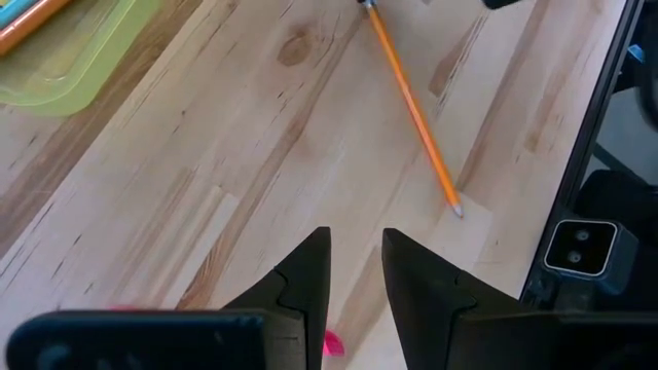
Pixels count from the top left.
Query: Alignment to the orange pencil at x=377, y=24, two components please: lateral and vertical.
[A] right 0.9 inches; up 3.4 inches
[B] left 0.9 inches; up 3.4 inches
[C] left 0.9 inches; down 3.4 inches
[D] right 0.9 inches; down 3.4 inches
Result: A
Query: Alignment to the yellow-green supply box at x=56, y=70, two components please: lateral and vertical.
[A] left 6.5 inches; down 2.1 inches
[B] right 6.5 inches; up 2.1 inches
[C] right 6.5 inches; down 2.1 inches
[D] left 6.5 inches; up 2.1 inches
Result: D
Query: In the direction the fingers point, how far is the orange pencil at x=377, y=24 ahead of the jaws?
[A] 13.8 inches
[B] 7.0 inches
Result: B
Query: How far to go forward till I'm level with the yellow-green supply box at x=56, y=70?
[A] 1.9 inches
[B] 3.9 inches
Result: B
